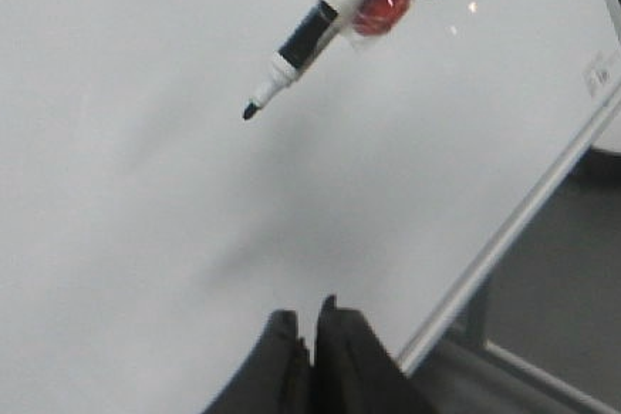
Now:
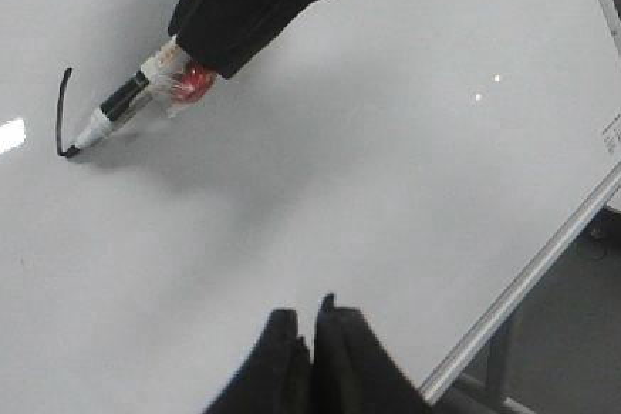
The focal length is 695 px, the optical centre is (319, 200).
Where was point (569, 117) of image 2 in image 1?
[550, 59]
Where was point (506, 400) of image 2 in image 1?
[487, 344]
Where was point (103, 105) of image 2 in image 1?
moved
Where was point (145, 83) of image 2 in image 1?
moved
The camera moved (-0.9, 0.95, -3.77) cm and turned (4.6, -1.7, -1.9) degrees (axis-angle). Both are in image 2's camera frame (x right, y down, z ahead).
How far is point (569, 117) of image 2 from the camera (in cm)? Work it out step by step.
Match in image 1: (550, 59)
Lens distortion: small
Corrected for the turn = (550, 59) rotated by (-4.6, 1.7, 1.9) degrees = (574, 123)
Parallax in y = 123 − 117 = 6 px, too small to triangulate
Depth by eye ≈ 64.0 cm
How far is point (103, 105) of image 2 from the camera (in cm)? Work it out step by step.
Match in image 1: it moved, so can't triangulate
Depth by eye ≈ 34.0 cm
